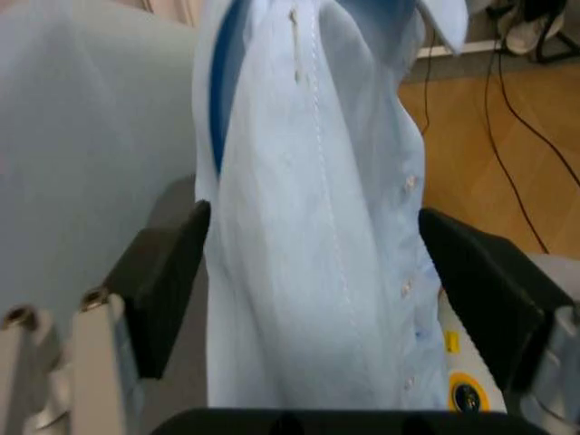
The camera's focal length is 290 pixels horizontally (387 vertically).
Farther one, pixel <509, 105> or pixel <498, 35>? Pixel <498, 35>.
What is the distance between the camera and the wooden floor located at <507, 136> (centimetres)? 117.0 cm.
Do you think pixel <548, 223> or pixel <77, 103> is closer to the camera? Pixel <77, 103>.
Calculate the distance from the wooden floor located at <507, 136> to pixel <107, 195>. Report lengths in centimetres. 139.6 cm.
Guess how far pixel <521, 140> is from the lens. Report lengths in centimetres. 115.4 cm.
